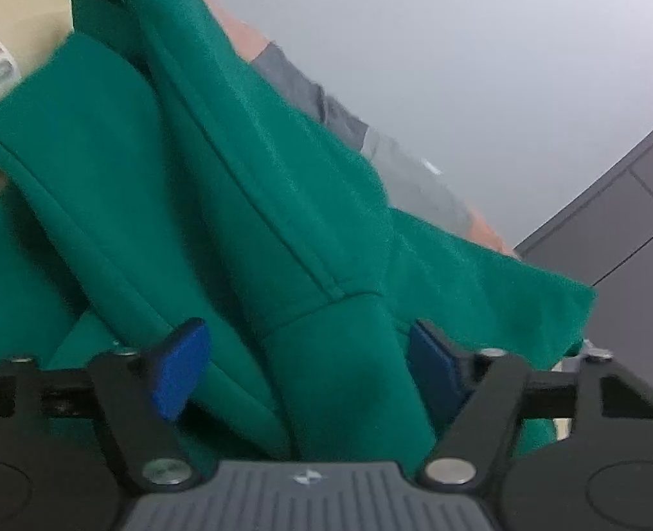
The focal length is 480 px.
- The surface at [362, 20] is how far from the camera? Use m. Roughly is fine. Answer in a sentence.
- Relative to the camera, the surface at [362, 20] sits at a depth of 1.4 metres.
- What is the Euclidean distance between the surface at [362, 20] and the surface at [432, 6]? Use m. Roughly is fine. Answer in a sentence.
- The real-world distance between the surface at [362, 20] and the surface at [432, 6] is approximately 0.2 metres.
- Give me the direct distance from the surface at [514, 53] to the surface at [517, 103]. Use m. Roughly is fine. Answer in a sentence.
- The distance of the surface at [514, 53] from the surface at [517, 103] is about 0.2 metres.
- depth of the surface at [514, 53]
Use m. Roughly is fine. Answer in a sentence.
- The camera sees the surface at [514, 53] at a depth of 1.4 metres.
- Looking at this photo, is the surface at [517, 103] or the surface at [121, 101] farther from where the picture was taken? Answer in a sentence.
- Looking at the surface at [517, 103] and the surface at [121, 101], the one further back is the surface at [517, 103].
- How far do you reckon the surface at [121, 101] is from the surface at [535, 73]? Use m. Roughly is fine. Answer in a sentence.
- Going straight from the surface at [121, 101] to the surface at [535, 73] covers 1.6 metres.
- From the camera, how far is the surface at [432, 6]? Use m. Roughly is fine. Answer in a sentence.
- In this image, the depth of the surface at [432, 6] is roughly 1.3 metres.
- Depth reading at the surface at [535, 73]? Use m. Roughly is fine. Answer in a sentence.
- From the lens, the surface at [535, 73] is about 1.5 metres away.
